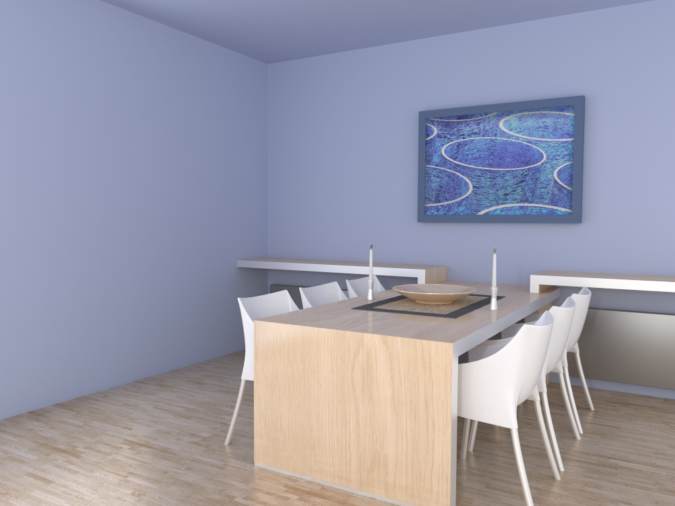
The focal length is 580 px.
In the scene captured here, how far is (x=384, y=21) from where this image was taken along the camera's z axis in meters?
4.38

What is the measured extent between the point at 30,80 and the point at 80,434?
2.15 meters

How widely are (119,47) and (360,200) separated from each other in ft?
7.38

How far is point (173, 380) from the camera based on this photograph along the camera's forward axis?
4.38m

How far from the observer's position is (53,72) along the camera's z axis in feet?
12.2

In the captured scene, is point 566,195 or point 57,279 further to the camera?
point 566,195

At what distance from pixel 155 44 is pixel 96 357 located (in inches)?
92.4

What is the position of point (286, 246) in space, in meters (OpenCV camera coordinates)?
(-0.49, -0.06, 5.58)

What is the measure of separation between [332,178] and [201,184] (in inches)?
46.0

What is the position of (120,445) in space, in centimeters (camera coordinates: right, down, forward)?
(-115, 102, 312)

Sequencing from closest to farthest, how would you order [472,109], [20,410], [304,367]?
[304,367]
[20,410]
[472,109]

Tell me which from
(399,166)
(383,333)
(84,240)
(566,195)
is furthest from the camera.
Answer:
(399,166)

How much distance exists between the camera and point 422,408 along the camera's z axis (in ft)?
7.86

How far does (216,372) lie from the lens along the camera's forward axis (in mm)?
4614

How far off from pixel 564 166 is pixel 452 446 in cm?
260

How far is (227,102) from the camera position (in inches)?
202

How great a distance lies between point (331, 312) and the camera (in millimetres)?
3074

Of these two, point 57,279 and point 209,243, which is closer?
point 57,279

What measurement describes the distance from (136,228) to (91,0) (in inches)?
62.3

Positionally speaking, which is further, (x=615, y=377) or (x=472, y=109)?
(x=472, y=109)

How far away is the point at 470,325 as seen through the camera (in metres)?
2.72

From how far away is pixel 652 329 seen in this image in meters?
3.96

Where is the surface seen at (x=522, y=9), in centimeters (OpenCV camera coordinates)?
(130, -172, 412)
